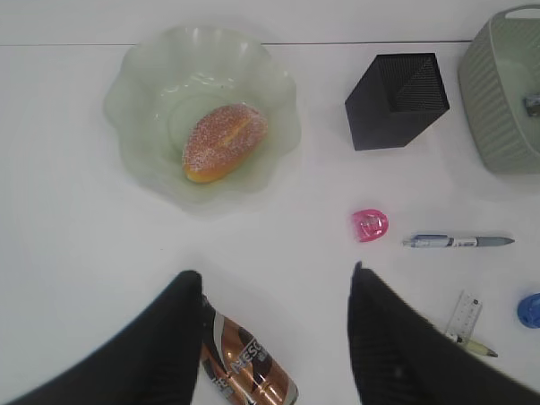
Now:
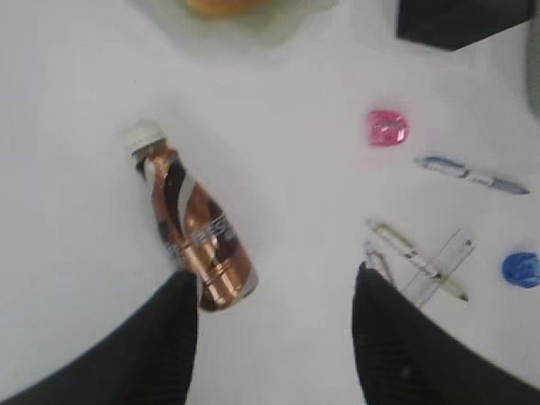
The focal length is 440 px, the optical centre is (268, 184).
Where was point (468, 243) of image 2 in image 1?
[475, 302]
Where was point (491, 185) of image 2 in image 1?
[477, 245]
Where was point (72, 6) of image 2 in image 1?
[103, 209]
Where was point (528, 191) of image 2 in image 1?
[512, 239]
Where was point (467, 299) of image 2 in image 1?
[496, 355]
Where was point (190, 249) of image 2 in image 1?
[233, 378]
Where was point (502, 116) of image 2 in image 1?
[465, 184]
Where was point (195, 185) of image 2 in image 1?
[224, 320]
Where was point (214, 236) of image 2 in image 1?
[249, 361]
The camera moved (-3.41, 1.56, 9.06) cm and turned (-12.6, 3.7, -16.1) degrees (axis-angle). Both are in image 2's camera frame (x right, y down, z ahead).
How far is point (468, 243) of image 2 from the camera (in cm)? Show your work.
In image 1: (475, 302)
Lens distortion: small
Without the rotation = (475, 302) rotated by (12.6, -3.7, 16.1) degrees = (409, 247)
Parallax in x = 409 − 468 = -59 px
Pixels from centre = 409 − 268 = 141 px
Depth = (focal length × move right − pixels from centre × move ahead) / parallax = (440 × (-3.41) − 141 × 9.06) / (-59) = (-1500.4 − 1277.46) / (-59) = -2777.86 / (-59) = 47.1 cm
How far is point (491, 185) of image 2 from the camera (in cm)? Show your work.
In image 1: (477, 245)
Lens distortion: small
Without the rotation = (477, 245) rotated by (12.6, -3.7, 16.1) degrees = (429, 198)
Parallax in x = 429 − 491 = -62 px
Pixels from centre = 429 − 268 = 161 px
Depth = (focal length × move right − pixels from centre × move ahead) / parallax = (440 × (-3.41) − 161 × 9.06) / (-62) = (-1500.4 − 1458.66) / (-62) = -2959.06 / (-62) = 47.7 cm
